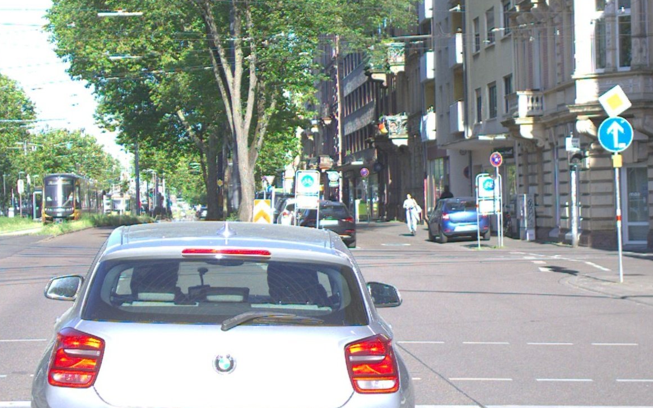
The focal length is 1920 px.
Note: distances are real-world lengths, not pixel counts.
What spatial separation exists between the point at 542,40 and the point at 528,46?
7.70 feet

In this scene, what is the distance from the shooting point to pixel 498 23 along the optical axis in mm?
74929

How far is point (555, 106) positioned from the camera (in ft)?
202

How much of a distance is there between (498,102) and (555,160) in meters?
12.1

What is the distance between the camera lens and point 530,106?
62.7 meters

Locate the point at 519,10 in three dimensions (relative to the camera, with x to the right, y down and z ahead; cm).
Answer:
(702, -697, 7018)

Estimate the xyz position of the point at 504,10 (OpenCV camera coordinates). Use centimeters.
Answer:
(679, -734, 7402)

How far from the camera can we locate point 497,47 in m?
75.0

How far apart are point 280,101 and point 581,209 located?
17.5m

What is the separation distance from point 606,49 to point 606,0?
1348 millimetres

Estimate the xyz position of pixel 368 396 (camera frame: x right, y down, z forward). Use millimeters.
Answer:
(182, 834, 8371)

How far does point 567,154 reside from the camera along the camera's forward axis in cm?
6100

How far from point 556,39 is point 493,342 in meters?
43.5

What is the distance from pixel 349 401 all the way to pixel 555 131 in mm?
53822

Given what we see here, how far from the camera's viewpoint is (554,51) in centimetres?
6327

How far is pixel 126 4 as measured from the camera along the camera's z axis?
237 feet

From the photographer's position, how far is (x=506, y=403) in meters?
14.6

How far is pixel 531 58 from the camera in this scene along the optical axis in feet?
220
